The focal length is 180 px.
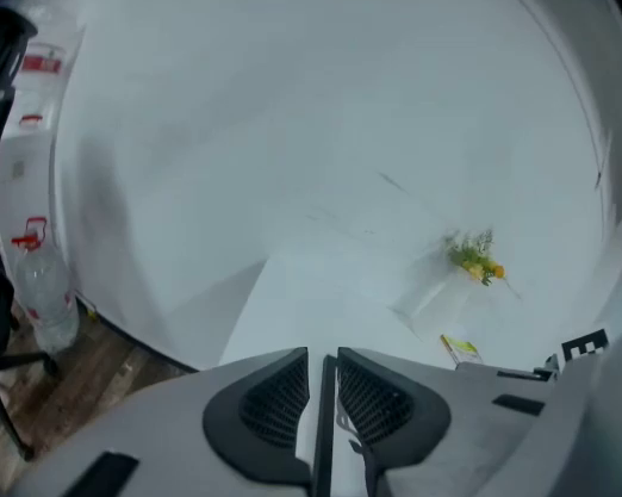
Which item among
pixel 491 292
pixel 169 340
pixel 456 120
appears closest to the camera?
pixel 456 120

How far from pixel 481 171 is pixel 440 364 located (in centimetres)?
56.5

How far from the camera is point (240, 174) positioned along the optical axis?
0.40 metres

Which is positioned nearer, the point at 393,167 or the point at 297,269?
the point at 393,167

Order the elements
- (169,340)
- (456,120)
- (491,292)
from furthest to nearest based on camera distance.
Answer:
(169,340)
(491,292)
(456,120)

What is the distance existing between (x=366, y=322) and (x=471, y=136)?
1.929 ft

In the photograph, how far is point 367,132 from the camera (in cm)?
36.6

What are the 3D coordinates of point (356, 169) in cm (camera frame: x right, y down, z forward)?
(10.6, -18.7, 39.9)

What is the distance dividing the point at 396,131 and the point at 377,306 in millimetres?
481

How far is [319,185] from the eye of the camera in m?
0.41

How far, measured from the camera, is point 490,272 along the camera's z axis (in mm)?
361

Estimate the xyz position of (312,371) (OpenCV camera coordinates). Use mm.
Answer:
(0, 186, 238)

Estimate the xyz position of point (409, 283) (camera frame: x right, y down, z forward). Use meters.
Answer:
(0.312, 0.108, 0.515)

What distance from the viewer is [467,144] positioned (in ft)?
1.17

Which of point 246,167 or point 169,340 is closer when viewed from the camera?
point 246,167

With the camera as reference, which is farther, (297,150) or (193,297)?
(193,297)

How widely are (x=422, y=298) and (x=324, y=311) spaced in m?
0.38

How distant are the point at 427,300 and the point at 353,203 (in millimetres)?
437

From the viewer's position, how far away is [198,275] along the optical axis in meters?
0.50

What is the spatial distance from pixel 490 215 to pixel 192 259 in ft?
3.08

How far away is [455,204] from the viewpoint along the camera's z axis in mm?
420

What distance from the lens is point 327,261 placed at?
0.49 m

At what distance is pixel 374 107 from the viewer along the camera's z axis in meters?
0.34
